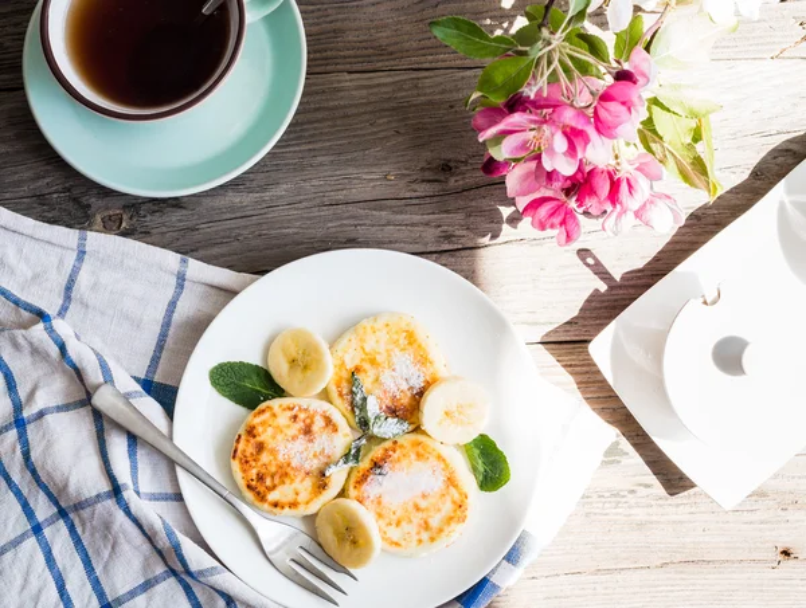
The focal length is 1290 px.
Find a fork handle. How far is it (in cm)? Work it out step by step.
Pixel: (156, 439)
Edges: (96, 391), (249, 516)
Span in pixels = √((249 − 96)² + (516 − 391)²) = 198 px
True span ≈ 10.7 cm
Depth = focal length × true span / span in pixels = 1290 × 10.7 / 198 = 69.7 cm
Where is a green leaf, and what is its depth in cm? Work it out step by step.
Pixel: (684, 146)
Edges: (650, 98), (719, 193)
Span in pixels = √((719 − 650)² + (193 − 98)²) = 117 px
True span ≈ 5.8 cm
Depth = focal length × true span / span in pixels = 1290 × 5.8 / 117 = 63.9 cm
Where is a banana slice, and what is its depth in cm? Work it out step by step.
Pixel: (348, 533)
Edges: (328, 502), (368, 563)
Span in pixels = √((368 − 328)² + (563 − 502)²) = 73 px
True span ≈ 3.9 cm
Depth = focal length × true span / span in pixels = 1290 × 3.9 / 73 = 68.9 cm
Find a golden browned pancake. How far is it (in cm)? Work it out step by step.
Pixel: (414, 493)
Edges: (371, 451), (458, 534)
Span in pixels = √((458 − 371)² + (534 − 451)²) = 120 px
True span ≈ 6.6 cm
Depth = focal length × true span / span in pixels = 1290 × 6.6 / 120 = 71.0 cm
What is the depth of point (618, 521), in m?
0.755
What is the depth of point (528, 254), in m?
0.751
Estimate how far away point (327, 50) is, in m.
0.741
